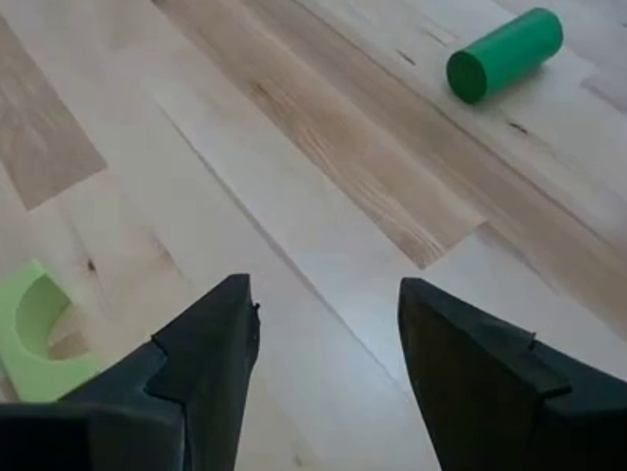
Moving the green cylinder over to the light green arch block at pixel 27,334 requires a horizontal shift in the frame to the left.
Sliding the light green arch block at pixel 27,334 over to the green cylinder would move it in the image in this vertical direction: up.
